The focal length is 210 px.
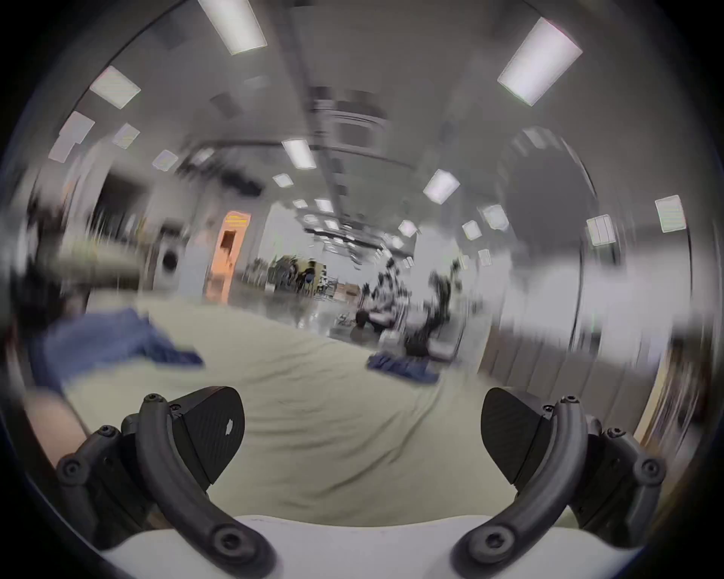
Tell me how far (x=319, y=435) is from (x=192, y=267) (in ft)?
9.60

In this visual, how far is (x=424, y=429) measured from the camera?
0.49 metres

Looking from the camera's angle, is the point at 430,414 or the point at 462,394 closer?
the point at 430,414

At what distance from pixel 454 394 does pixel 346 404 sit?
20.49 inches

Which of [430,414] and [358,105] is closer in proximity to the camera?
[430,414]

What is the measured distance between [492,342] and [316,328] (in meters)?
2.74

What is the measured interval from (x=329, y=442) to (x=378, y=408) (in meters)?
0.23

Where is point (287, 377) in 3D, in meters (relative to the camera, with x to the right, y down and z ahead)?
(-0.220, 0.260, 0.580)

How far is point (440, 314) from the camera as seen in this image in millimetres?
2834

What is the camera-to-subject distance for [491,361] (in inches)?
47.03

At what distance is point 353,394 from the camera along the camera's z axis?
0.60m

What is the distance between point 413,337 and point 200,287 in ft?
10.41

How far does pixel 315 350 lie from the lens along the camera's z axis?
2.995 ft

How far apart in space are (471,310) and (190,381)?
9.638ft

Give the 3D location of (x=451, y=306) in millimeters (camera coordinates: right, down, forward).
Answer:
(1220, 228, 2758)

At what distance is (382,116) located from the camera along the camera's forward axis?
2.57 meters

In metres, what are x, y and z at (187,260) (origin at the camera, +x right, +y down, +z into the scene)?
(-2.224, -0.373, 2.136)

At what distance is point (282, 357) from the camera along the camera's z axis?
28.24 inches

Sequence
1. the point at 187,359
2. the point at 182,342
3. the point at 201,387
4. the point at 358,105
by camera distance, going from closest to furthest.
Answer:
the point at 201,387 < the point at 187,359 < the point at 182,342 < the point at 358,105

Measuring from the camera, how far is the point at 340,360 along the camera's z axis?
0.88 m

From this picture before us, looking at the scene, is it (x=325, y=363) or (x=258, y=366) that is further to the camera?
(x=325, y=363)

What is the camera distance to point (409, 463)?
340mm

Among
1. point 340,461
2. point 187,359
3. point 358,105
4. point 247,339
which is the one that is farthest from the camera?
point 358,105
